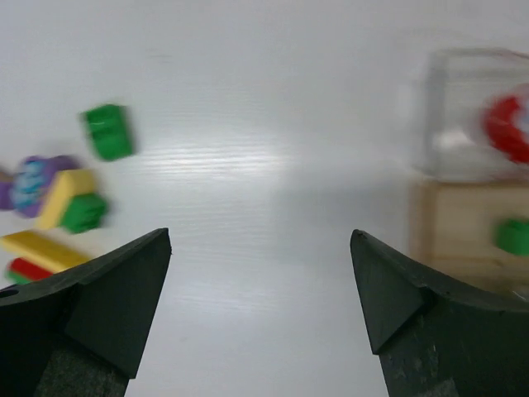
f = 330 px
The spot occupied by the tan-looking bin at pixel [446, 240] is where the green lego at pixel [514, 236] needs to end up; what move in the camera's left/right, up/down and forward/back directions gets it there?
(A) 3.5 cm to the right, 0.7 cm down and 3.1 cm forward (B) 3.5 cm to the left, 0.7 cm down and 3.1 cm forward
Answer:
(B) 3.5 cm to the left, 0.7 cm down and 3.1 cm forward
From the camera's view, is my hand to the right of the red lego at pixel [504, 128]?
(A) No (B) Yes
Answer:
(A) No
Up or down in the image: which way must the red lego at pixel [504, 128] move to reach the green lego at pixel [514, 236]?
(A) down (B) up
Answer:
(A) down
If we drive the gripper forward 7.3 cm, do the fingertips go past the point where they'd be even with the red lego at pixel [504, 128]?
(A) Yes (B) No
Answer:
(B) No
